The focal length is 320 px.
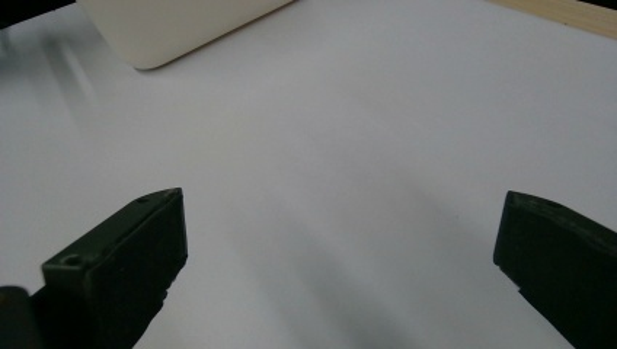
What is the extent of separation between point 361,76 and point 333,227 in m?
0.156

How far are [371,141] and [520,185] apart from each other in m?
0.101

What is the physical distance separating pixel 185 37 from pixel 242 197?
20.9 centimetres

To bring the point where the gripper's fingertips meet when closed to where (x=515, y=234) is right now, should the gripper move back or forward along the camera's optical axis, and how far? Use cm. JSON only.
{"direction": "back", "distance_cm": 3.3}

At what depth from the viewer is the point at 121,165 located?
26.5cm

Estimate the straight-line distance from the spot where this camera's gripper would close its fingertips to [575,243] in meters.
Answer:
0.067

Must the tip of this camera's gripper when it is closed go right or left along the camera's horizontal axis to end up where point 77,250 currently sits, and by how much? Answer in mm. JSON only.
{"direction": "left", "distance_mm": 52}

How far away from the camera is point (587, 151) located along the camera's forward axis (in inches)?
8.29

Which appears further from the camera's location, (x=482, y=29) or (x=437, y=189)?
(x=482, y=29)

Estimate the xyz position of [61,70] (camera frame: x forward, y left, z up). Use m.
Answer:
(0.371, 0.291, 0.123)

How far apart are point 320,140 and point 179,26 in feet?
0.662

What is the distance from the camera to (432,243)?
0.614 ft

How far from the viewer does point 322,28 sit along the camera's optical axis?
35.1 cm

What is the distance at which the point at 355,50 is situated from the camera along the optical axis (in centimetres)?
31.7

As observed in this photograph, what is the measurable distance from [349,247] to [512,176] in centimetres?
11.7

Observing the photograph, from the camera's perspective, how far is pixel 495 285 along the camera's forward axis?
0.552 ft

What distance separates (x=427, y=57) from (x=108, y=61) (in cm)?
35.6

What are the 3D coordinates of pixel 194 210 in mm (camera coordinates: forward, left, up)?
(227, 82, -26)

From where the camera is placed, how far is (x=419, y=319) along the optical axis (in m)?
0.164

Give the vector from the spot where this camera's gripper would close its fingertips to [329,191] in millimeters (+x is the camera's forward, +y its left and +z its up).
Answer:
(108, -6, -5)

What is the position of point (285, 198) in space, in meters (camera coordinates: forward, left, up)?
(0.222, 0.015, -0.017)

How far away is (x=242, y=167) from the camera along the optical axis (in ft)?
0.800

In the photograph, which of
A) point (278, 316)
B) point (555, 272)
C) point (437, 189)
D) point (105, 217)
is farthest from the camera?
point (105, 217)

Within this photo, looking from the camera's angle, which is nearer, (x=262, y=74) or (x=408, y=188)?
(x=408, y=188)

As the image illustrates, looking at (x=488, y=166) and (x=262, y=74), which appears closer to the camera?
(x=488, y=166)

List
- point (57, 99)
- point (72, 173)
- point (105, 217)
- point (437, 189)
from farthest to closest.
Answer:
point (57, 99)
point (72, 173)
point (105, 217)
point (437, 189)

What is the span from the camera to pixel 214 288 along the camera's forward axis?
0.191 meters
